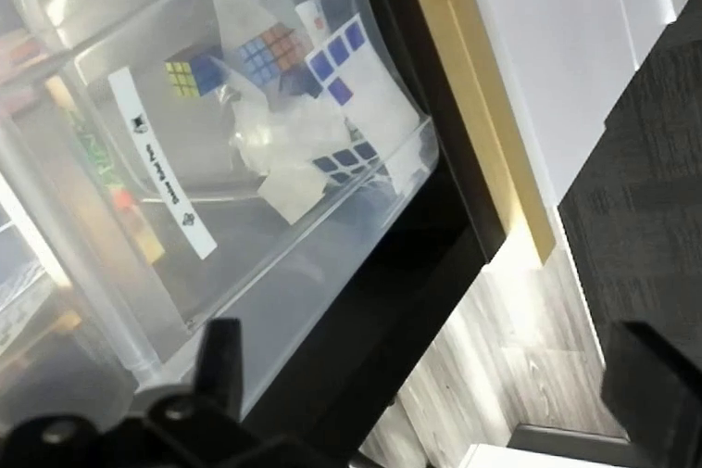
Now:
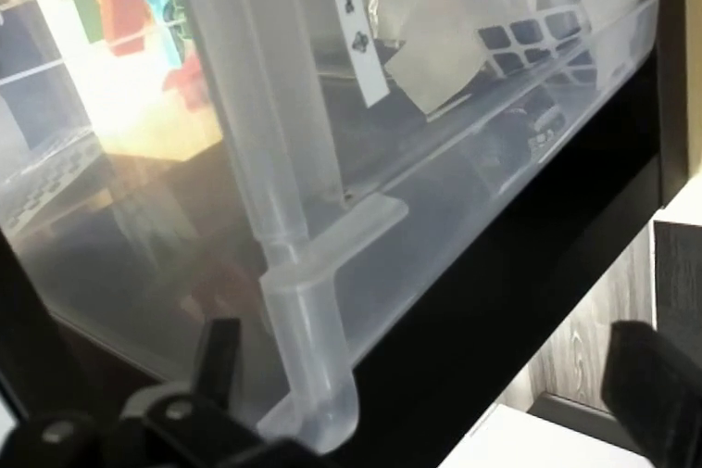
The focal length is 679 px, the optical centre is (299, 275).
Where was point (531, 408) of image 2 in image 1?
[510, 440]
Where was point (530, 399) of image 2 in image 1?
[508, 433]
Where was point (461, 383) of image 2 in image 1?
[331, 432]
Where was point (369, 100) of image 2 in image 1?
[202, 255]
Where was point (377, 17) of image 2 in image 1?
[201, 198]
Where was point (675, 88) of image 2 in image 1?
[471, 175]
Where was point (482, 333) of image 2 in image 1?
[343, 391]
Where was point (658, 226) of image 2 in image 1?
[575, 252]
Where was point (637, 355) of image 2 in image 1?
on the gripper
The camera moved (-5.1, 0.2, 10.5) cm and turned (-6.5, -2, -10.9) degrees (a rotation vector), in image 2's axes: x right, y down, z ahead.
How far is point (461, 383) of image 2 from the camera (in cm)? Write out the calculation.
Match in image 1: (331, 432)
Lens distortion: small
With the camera's turn undone = (331, 432) rotated by (6.5, 2, 10.9) degrees = (331, 359)
Parallax in x = 331 − 461 = -130 px
Pixels from centre = 331 − 299 = 32 px
Depth = (focal length × move right − pixels from centre × move ahead) / parallax = (679 × (-5.1) − 32 × 10.5) / (-130) = (-3462.9 − 336) / (-130) = -3798.9 / (-130) = 29.2 cm
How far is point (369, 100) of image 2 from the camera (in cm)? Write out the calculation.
Match in image 1: (202, 255)
Lens distortion: small
With the camera's turn undone = (202, 255) rotated by (6.5, 2, 10.9) degrees = (238, 162)
Parallax in x = 238 − 369 = -131 px
Pixels from centre = 238 − 299 = -61 px
Depth = (focal length × move right − pixels from centre × move ahead) / parallax = (679 × (-5.1) − (-61) × 10.5) / (-131) = (-3462.9 − (-640.5)) / (-131) = -2822.4 / (-131) = 21.5 cm
